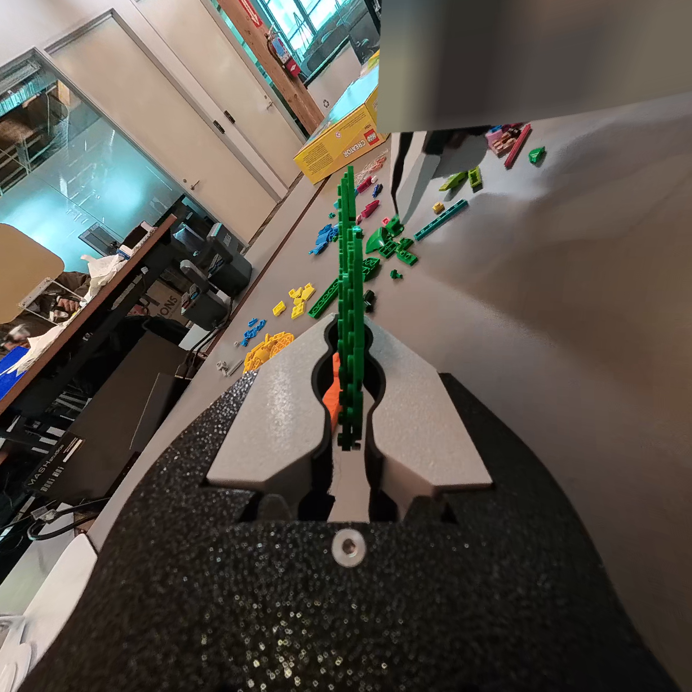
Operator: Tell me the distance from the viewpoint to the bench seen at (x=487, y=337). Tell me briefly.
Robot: The bench seen at (x=487, y=337) appears at a camera distance of 15.8 cm.
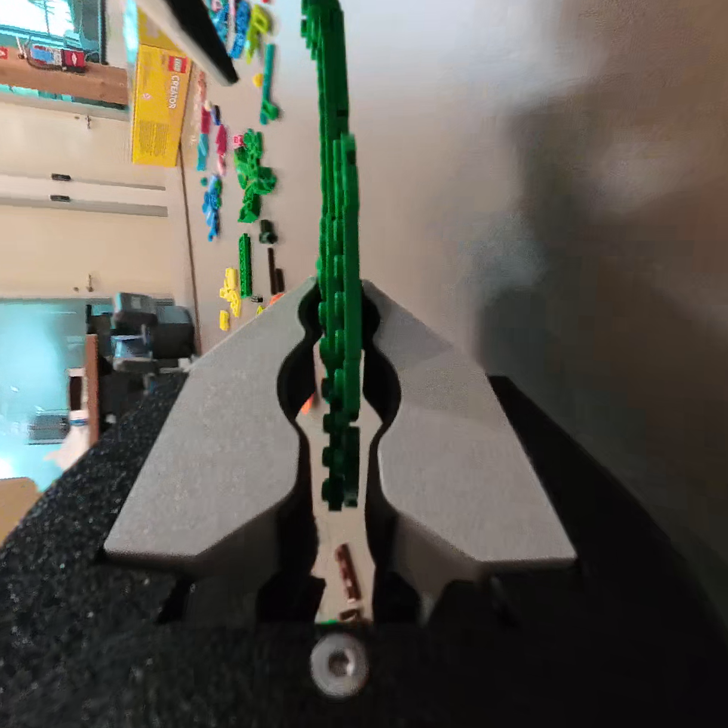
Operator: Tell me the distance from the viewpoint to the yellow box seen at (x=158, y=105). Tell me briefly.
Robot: The yellow box seen at (x=158, y=105) appears at a camera distance of 57.1 cm.
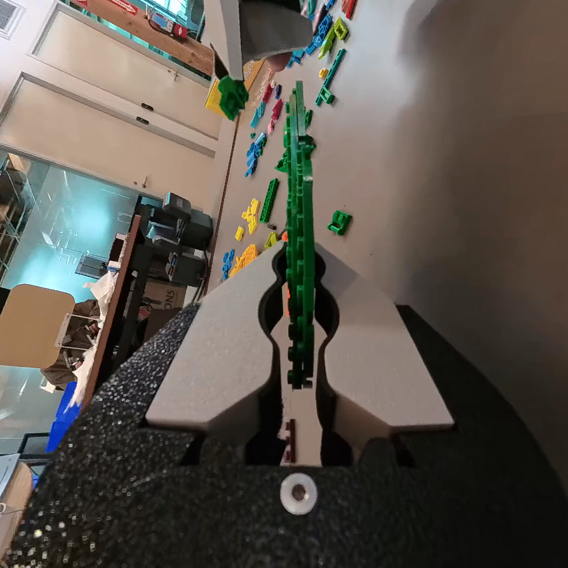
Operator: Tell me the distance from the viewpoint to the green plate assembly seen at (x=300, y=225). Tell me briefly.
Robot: The green plate assembly seen at (x=300, y=225) appears at a camera distance of 10.4 cm.
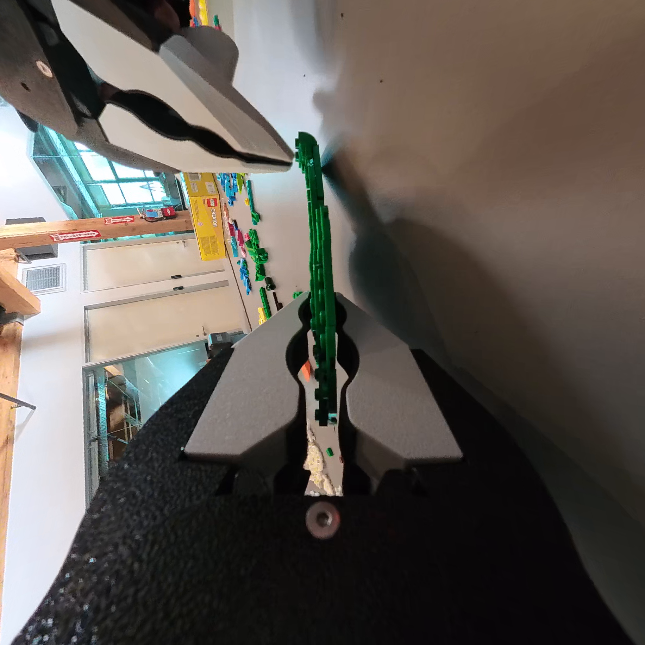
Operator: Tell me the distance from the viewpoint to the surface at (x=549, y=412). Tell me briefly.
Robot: The surface at (x=549, y=412) appears at a camera distance of 7.5 cm.
